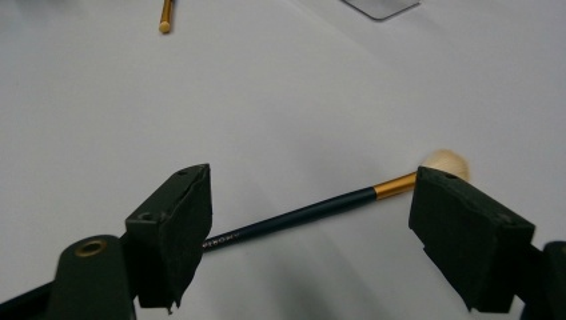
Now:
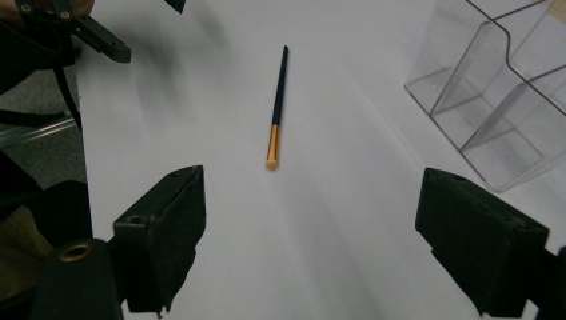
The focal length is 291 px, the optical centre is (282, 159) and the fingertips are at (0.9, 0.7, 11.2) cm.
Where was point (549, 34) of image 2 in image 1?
out of view
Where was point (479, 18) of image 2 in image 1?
out of view
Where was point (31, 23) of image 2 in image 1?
out of view
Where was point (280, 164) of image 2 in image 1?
[175, 29]
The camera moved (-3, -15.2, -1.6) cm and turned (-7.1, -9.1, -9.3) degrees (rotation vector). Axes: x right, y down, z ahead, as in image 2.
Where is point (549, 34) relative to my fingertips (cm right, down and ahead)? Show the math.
In image 1: out of view, so can't triangulate
Depth by eye ~ 20.0 cm
Right of the camera = (x - centre x) * depth / focal length = (549 - 282) * 20.0 / 291 = 18.4 cm
Down from the camera = (y - centre y) * depth / focal length = (34 - 159) * 20.0 / 291 = -8.6 cm
Offset = (right, down, depth) - fingertips = (18.4, -8.6, 20.0) - (0.9, 0.7, 11.2) = (17.5, -9.3, 8.8) cm
Would closing now pinch that exact spot? no
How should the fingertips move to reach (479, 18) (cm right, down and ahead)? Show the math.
In image 1: out of view, so can't triangulate
Depth by eye ~ 17.6 cm
Right of the camera ~ 12.0 cm
Down from the camera ~ -8.7 cm
Offset = (right, down, depth) - fingertips = (12.0, -8.7, 17.6) - (0.9, 0.7, 11.2) = (11.1, -9.4, 6.4) cm
Would closing now pinch that exact spot? no
